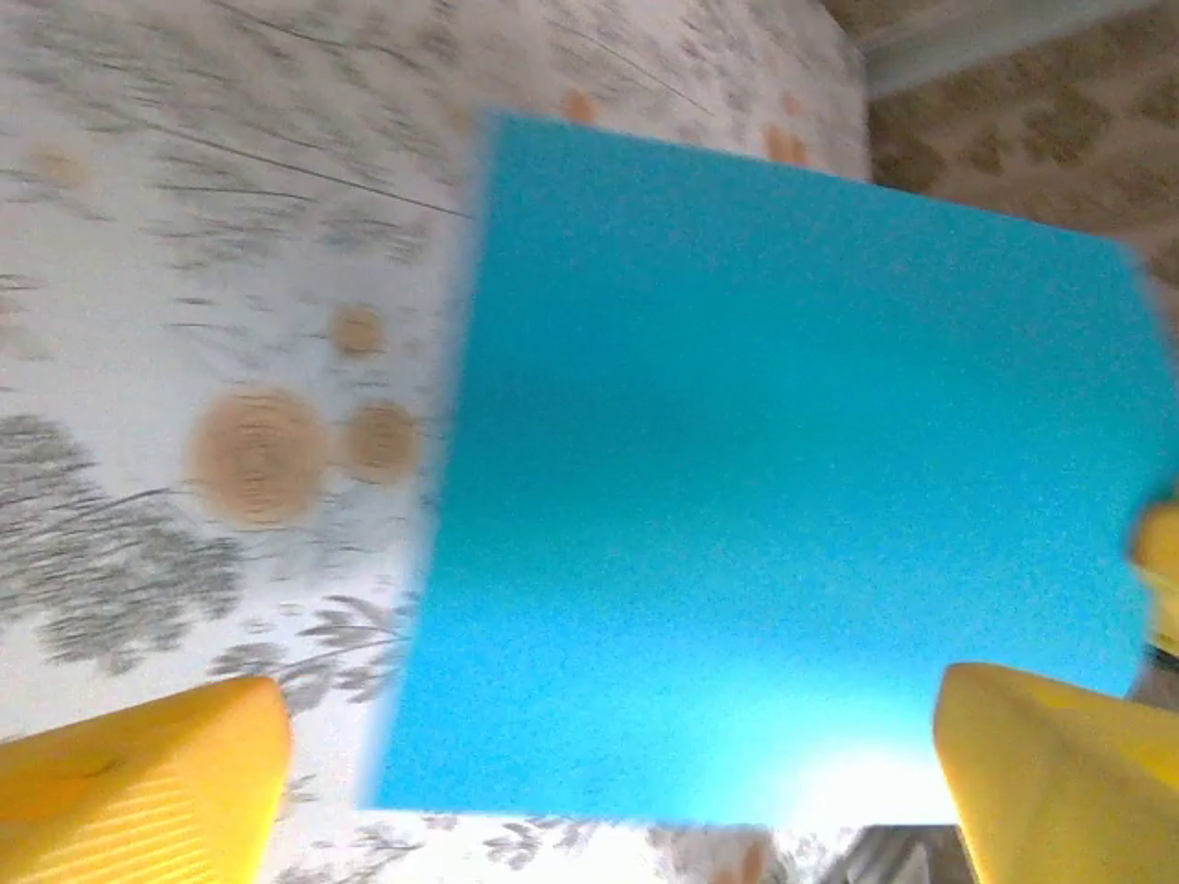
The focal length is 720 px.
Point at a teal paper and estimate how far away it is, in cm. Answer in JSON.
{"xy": [813, 441], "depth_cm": 16.3}
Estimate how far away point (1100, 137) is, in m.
0.635
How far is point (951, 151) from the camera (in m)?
0.712
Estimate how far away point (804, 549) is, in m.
0.161
